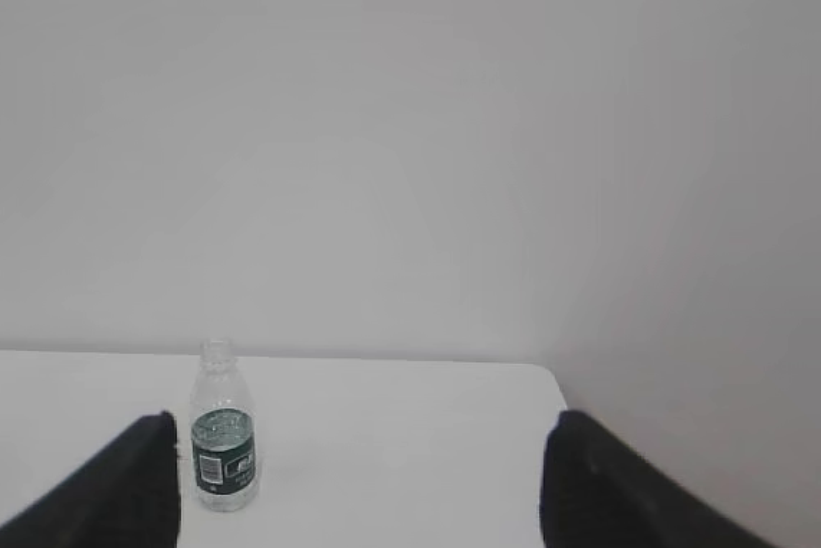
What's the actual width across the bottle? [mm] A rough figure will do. about 58 millimeters
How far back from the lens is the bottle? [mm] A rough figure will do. about 653 millimeters
